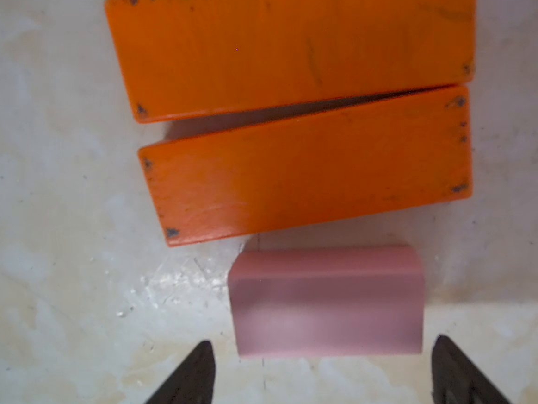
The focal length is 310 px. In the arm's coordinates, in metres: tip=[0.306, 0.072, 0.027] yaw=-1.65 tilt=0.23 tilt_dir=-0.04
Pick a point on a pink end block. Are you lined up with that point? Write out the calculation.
Pink end block: at (324, 300)
Spot straight below the gripper: (317, 360)
Error right in the picture ≈ 0.001 m
Error up in the picture ≈ 0.019 m
Picture right, in the arm's axes = (cos(yaw), sin(yaw)) = (cos(-1.65), sin(-1.65)) = (-0.079, -0.997)
Picture up, in the arm's axes = (-sin(yaw), cos(yaw)) = (0.997, -0.079)
Move = error right × picture right + error up × picture up = 0.001 × (-0.079, -0.997) + 0.019 × (0.997, -0.079) = (0.019, -0.002) m
Goal = tip + move = (0.306, 0.072) + (0.019, -0.002) = (0.325, 0.070) m
Distance to move = √(0.019² + (-0.002)²) = 0.019 m
Lined up (within 0.02 m)? 0.019 < 0.02, so yes
